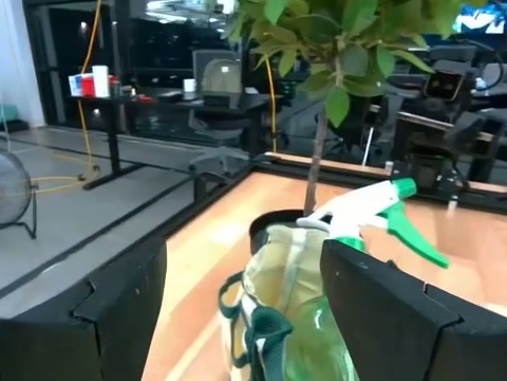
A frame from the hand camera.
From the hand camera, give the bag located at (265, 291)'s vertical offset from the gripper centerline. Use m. down: 0.091
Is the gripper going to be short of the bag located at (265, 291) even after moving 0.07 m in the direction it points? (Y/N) Y
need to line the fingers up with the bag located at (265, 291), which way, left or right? right
